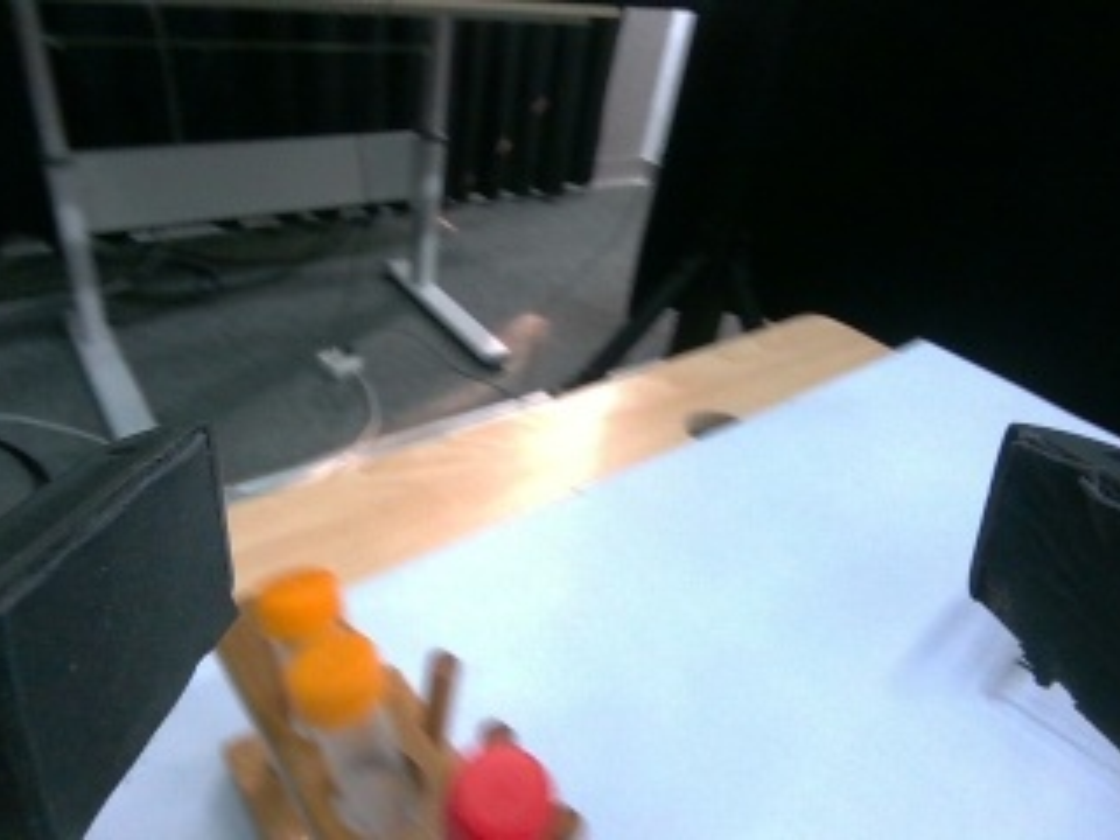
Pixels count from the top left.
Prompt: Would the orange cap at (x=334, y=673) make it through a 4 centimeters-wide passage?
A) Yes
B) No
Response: A

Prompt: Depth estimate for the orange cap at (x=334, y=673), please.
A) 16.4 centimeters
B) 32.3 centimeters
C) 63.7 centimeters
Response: A

